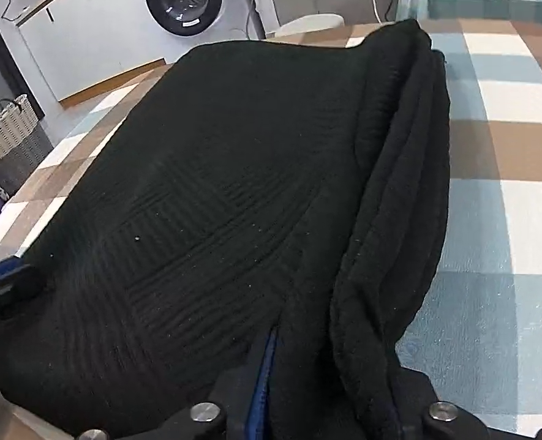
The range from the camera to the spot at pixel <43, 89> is 2.86 meters.
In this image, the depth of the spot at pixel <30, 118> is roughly 1.56 meters.
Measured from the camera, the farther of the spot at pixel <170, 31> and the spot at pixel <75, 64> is the spot at pixel <75, 64>.
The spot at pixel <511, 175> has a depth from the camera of 0.18 meters.
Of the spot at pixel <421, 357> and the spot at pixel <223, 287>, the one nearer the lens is the spot at pixel <421, 357>.
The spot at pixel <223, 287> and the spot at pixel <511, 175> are 0.17 meters apart.
